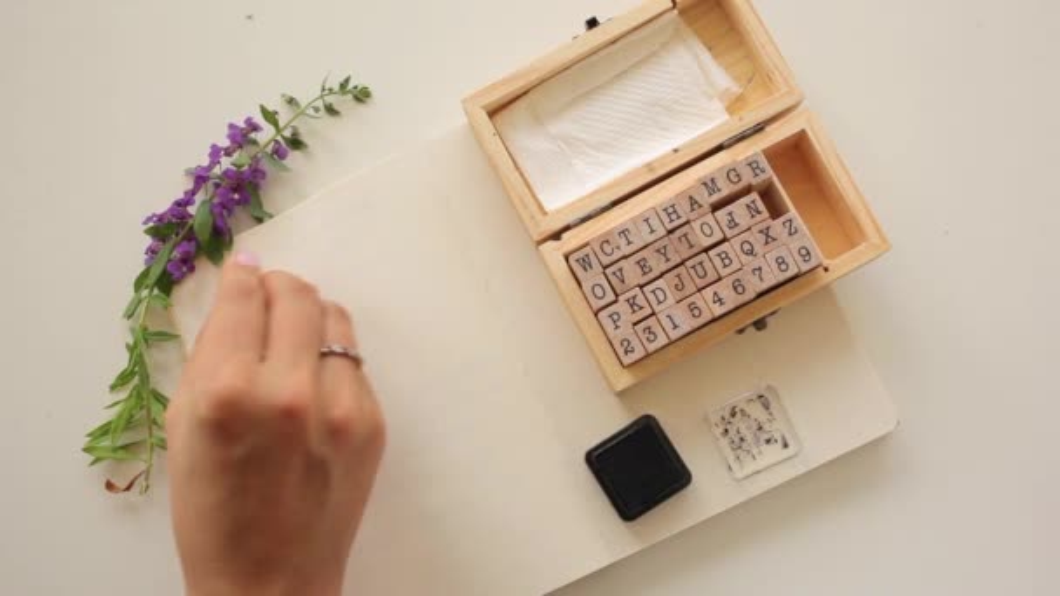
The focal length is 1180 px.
Tell me how wide the square ink pad case is.
(1) 13.0 centimetres (2) 25.2 centimetres (3) 3.5 centimetres (4) 6.8 centimetres
Answer: (3) 3.5 centimetres
What is the distance between the camera and the white paper insert in lid?
(1) 48.7 centimetres (2) 88.5 centimetres
Answer: (1) 48.7 centimetres
What's the overall length of the white paper insert in lid?
(1) 9.1 centimetres (2) 13.2 centimetres (3) 19.1 centimetres (4) 27.5 centimetres
Answer: (1) 9.1 centimetres
length the sprig of green leaves please
(1) 19.5 centimetres (2) 10.5 centimetres
Answer: (1) 19.5 centimetres
Kindly provide the distance between the sprig of green leaves at pixel (156,290) and the square ink pad case at pixel (638,467).
(1) 3.8 centimetres (2) 6.9 centimetres (3) 22.2 centimetres (4) 12.4 centimetres
Answer: (3) 22.2 centimetres
